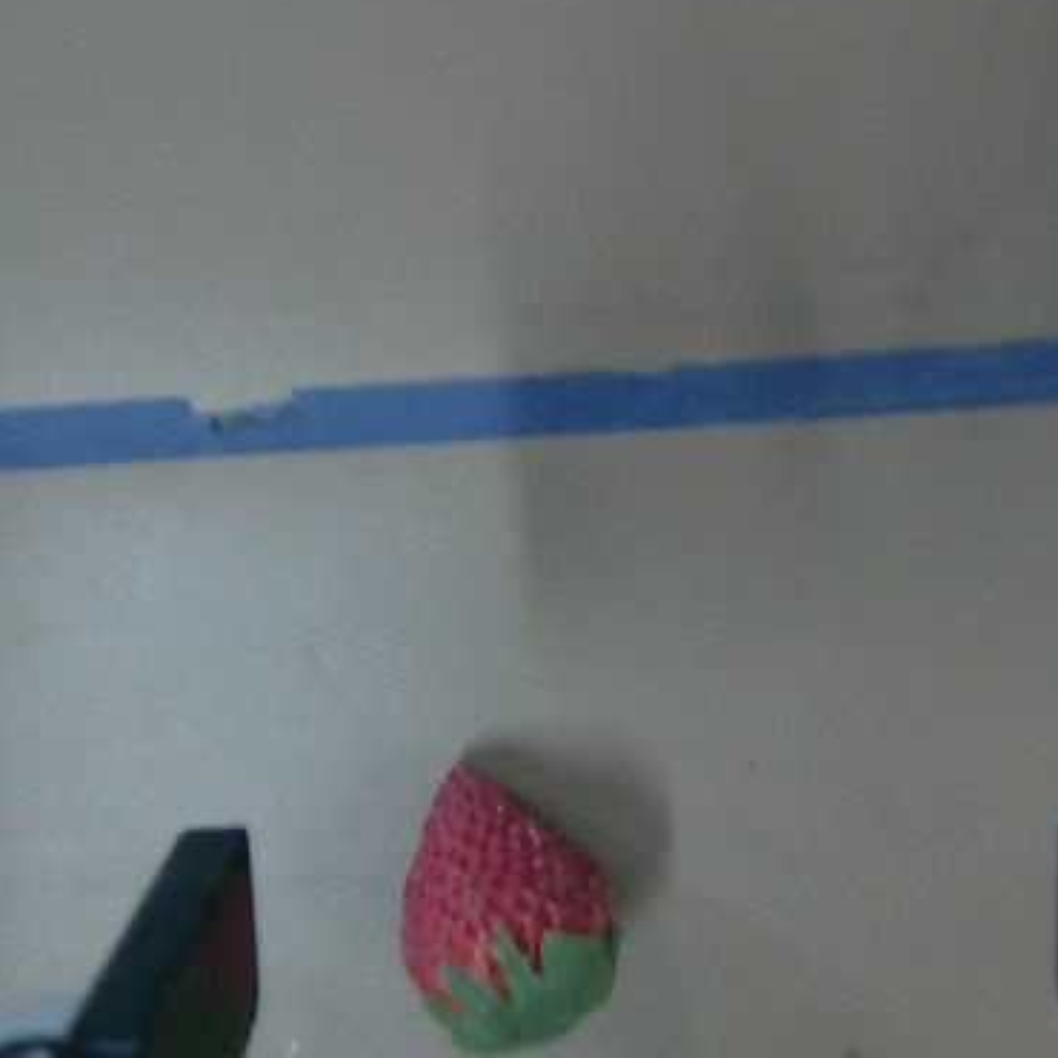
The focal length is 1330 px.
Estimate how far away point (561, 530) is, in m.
0.21
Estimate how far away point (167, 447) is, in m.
0.21
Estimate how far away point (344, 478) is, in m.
0.21
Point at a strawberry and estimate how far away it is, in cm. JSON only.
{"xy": [507, 907], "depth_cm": 18.7}
